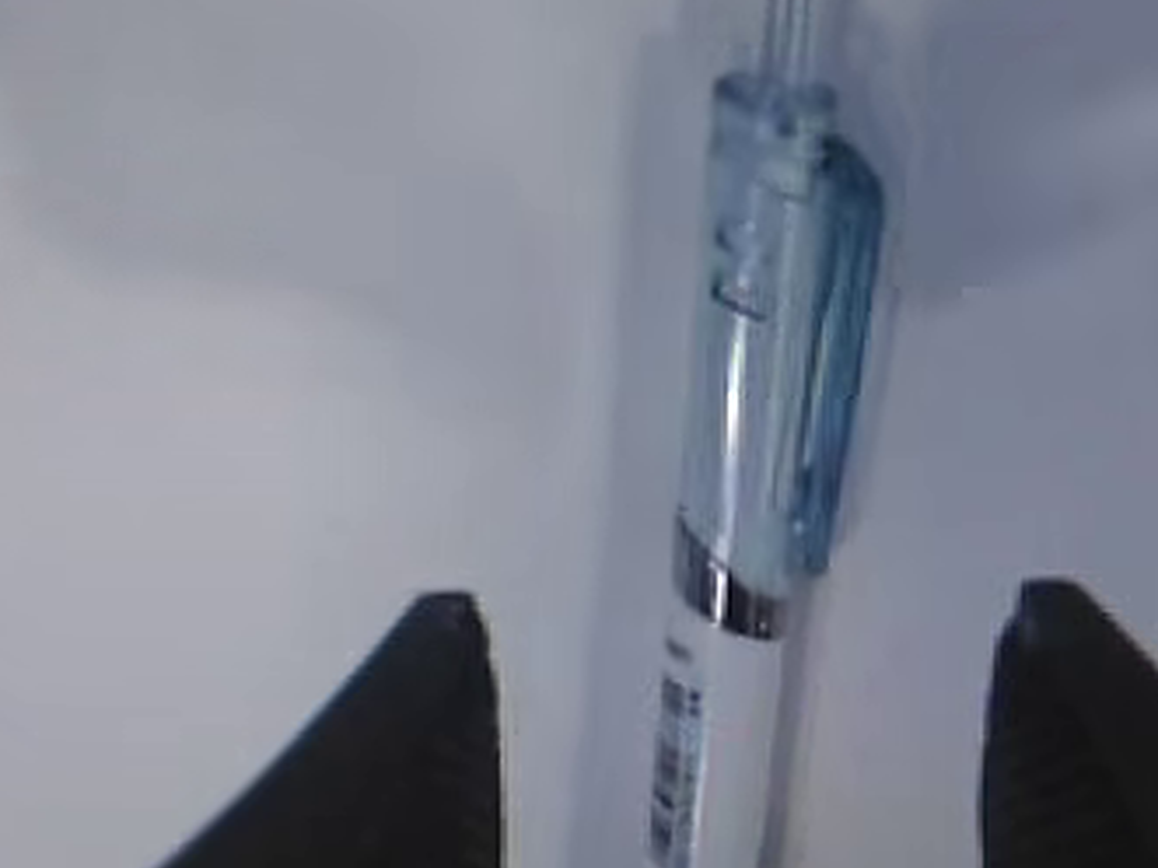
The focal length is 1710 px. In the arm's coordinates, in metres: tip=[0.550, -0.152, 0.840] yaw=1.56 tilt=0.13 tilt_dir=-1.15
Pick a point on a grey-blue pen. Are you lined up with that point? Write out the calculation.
Grey-blue pen: at (795, 201)
Where the gripper would land: (768, 362)
Offset right in the picture ≈ 0.002 m
Offset up in the picture ≈ 0.015 m
Picture right, in the arm's axes = (cos(yaw), sin(yaw)) = (cos(1.56), sin(1.56)) = (0.011, 1.000)
Picture up, in the arm's axes = (-sin(yaw), cos(yaw)) = (-1.000, 0.011)
Move = offset right × picture right + offset up × picture up = 0.002 × (0.011, 1.000) + 0.015 × (-1.000, 0.011) = (-0.015, 0.002) m
Target = tip + move = (0.550, -0.152) + (-0.015, 0.002) = (0.535, -0.150) m
Distance to move = √((-0.015)² + 0.002²) = 0.015 m
Lined up (within 0.02 m)? 0.015 < 0.02, so yes
